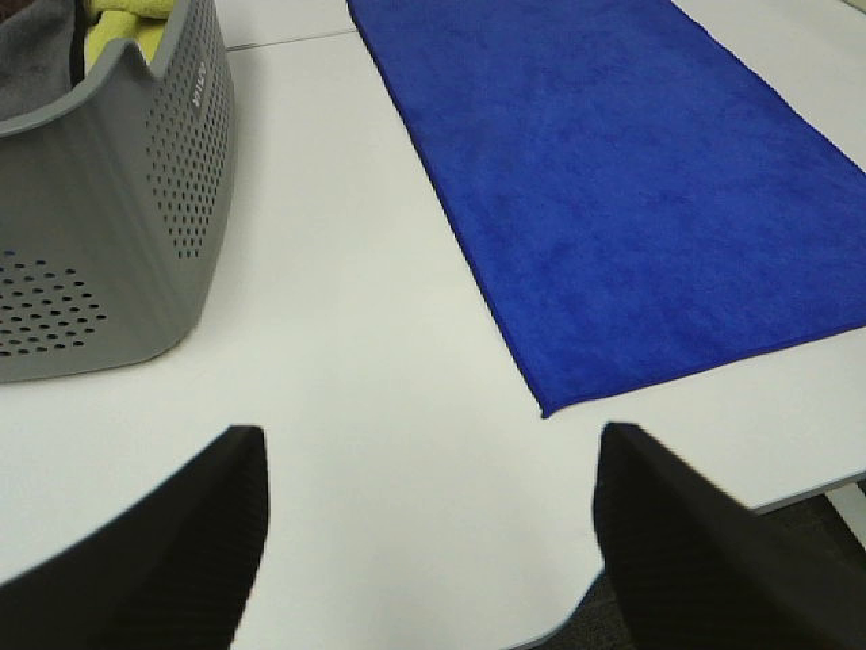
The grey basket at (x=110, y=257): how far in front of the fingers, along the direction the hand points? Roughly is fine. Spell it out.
twenty-five centimetres
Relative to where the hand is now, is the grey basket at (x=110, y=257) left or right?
left
